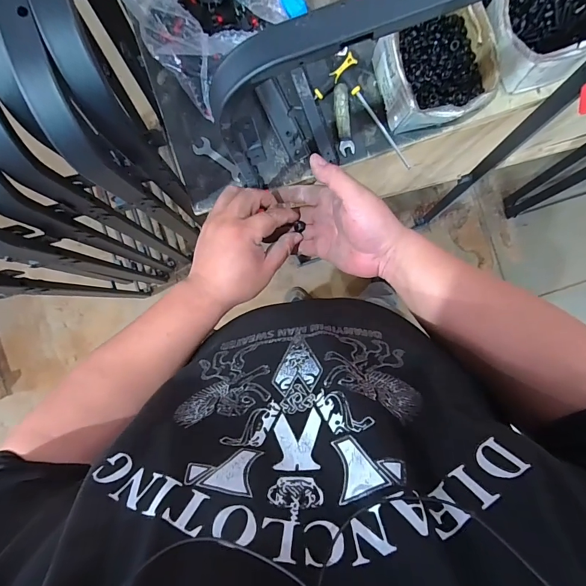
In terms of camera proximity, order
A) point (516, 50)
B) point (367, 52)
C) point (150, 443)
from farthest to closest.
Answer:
point (367, 52) > point (516, 50) > point (150, 443)

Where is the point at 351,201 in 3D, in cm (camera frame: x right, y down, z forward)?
(5.7, -9.1, 35.0)

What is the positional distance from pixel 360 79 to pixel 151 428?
1.973 ft

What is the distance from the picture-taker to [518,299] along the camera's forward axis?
1.005 feet

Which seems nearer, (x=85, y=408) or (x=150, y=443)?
(x=150, y=443)

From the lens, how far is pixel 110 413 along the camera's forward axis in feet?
1.047

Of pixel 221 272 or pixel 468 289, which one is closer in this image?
pixel 468 289

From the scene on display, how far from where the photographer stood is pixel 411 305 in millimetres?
370

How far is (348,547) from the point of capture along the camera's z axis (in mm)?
167

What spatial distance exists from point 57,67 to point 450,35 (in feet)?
1.821

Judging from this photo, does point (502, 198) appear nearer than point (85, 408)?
No

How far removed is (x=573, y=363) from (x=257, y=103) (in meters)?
0.551

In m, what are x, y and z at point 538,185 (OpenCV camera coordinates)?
(0.843, -0.370, 1.216)

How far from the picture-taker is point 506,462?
178mm

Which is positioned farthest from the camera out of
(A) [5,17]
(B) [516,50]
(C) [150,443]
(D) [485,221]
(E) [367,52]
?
(D) [485,221]

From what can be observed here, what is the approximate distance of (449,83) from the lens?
1.817ft

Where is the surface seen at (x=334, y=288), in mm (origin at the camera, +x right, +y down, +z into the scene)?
(160, -18, 1379)

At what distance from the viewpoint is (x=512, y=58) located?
0.529m

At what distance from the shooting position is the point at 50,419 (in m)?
0.309

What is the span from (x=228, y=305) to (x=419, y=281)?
0.658 ft

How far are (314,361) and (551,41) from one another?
0.649 meters

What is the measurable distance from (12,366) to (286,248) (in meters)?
1.557

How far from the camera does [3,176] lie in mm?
347
